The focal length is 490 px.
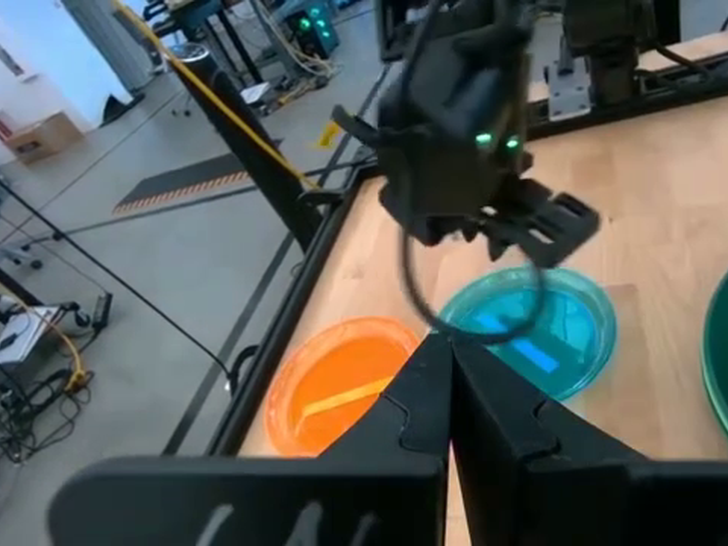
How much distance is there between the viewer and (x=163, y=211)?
3719 millimetres

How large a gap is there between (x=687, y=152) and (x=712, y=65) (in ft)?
0.493

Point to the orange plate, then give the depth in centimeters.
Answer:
[342, 387], 45.8 centimeters

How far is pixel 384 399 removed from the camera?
74 mm

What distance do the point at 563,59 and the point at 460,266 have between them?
0.361 m

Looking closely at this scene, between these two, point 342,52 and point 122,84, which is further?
point 122,84

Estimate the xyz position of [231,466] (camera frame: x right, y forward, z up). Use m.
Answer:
(-0.009, 0.036, -0.014)

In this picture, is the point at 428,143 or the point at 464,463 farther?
the point at 428,143

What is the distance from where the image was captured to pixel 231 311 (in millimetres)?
2380

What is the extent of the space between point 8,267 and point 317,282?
4141 millimetres

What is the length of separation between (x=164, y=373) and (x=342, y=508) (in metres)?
2.405

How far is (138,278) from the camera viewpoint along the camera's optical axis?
120.49 inches

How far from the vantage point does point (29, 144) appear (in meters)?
6.041

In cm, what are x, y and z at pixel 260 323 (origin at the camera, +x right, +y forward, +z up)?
(-44.7, 218.9, -22.2)

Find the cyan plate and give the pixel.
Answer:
(531, 326)

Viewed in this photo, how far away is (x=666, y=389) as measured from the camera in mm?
321

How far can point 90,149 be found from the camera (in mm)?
5835

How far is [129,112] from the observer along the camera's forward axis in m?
6.397

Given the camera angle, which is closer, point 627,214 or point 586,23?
point 627,214
